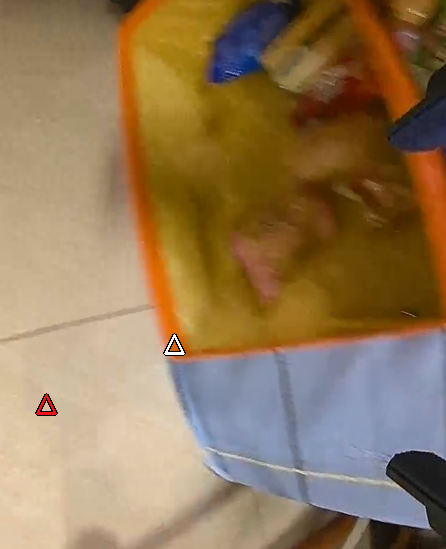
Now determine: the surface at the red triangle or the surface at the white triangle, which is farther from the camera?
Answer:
The surface at the red triangle
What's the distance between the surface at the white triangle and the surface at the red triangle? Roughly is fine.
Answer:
172 millimeters
